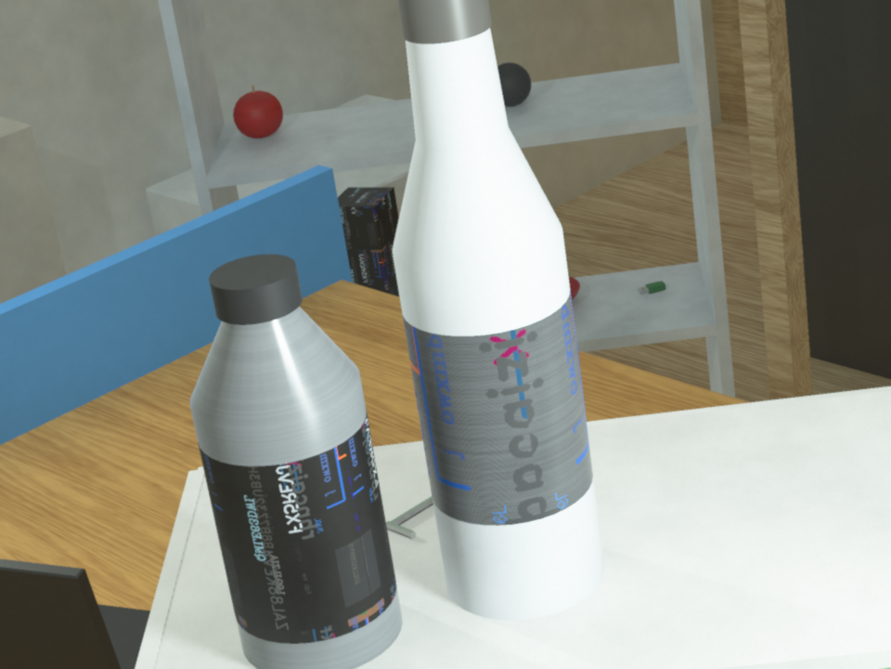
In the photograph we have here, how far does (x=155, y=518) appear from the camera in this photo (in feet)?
5.006

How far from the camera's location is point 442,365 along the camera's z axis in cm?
69.6

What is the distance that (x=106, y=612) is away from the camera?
4.552ft

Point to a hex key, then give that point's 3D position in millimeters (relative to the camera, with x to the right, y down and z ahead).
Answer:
(407,516), at (-15, 73, 810)

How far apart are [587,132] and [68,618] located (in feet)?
4.813

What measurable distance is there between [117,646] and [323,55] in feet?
8.890

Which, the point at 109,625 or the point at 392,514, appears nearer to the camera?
the point at 392,514

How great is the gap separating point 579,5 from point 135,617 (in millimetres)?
3236

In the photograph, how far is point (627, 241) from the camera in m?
4.284

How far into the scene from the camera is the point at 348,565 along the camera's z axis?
2.310ft

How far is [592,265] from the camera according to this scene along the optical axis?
4.192 meters

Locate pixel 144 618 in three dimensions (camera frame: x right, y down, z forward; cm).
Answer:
(-20.6, 19.4, 137.4)

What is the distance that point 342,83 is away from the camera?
13.119ft

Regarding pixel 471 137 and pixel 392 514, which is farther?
pixel 392 514

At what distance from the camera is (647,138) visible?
15.407ft

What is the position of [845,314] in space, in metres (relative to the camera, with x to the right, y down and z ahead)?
(0.708, -0.035, 3.555)

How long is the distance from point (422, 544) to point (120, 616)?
2.086ft

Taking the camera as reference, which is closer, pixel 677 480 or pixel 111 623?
pixel 677 480
